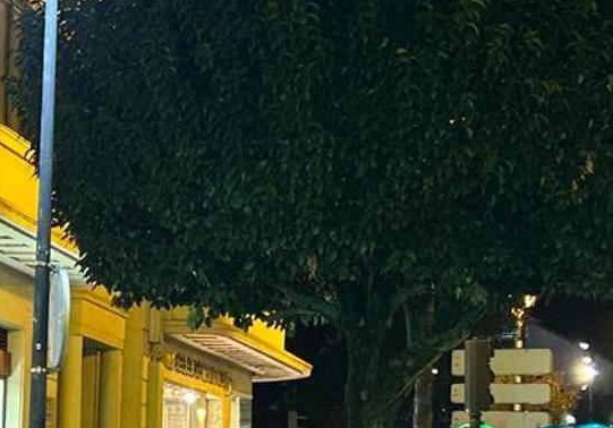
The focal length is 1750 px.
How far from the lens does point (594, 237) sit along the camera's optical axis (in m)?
14.7

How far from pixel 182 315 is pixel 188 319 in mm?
13017

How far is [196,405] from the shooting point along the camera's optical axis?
110 feet

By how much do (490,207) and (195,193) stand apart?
2417 millimetres

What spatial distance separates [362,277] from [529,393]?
4.05 meters

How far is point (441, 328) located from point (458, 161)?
2.56 metres

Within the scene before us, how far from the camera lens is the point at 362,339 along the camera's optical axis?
15.9 m

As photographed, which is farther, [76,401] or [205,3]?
[76,401]

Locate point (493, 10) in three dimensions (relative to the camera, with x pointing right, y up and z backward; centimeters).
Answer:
(147, 161, -1409)

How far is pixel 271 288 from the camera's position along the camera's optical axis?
1579cm

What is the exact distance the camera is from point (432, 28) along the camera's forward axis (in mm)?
13850

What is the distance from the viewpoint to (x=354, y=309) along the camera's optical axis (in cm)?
1609

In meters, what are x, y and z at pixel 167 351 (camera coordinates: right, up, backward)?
(-2.38, -2.35, -29.75)

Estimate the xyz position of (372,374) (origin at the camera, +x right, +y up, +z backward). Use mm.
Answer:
(588, -1437, -15688)

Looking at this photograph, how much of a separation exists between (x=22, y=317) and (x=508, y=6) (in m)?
11.3

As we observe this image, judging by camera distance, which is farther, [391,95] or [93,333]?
[93,333]

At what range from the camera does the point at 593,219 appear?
14513 millimetres

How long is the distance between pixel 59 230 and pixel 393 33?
9025 mm

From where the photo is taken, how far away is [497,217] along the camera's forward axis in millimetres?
14777

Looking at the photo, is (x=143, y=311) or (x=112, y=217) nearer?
(x=112, y=217)

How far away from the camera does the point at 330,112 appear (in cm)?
1404
